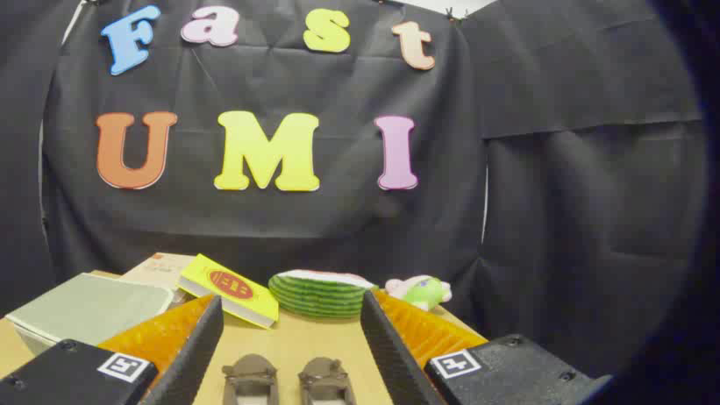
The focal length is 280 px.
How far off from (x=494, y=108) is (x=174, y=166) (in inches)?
49.33

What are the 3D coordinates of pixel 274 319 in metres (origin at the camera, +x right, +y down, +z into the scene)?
(-0.189, 0.333, 0.613)

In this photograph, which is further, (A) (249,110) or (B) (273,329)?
(A) (249,110)

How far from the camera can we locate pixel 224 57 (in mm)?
802

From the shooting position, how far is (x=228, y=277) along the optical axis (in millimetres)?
680

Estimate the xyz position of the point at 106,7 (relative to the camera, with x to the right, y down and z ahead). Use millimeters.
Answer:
(-1050, -1011, 534)

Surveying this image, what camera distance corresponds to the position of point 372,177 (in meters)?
0.988

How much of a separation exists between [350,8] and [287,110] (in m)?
0.633

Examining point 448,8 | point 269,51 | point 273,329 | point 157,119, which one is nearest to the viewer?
point 273,329

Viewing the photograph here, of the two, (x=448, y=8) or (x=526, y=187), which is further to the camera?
(x=448, y=8)

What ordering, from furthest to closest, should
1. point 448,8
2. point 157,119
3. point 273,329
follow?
point 448,8
point 157,119
point 273,329

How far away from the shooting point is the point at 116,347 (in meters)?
0.061

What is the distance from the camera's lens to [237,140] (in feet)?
2.776

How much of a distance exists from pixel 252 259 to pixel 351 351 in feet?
1.628

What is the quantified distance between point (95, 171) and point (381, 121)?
1084 millimetres

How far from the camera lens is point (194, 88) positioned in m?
0.780

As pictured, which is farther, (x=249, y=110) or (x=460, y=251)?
(x=460, y=251)

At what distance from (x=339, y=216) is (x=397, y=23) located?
97.8 cm

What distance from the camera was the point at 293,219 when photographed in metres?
0.916

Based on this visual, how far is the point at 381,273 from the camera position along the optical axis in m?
1.034

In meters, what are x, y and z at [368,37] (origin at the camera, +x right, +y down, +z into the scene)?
(0.080, -0.754, 0.963)

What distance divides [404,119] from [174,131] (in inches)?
32.54

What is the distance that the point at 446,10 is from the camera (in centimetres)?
105.4
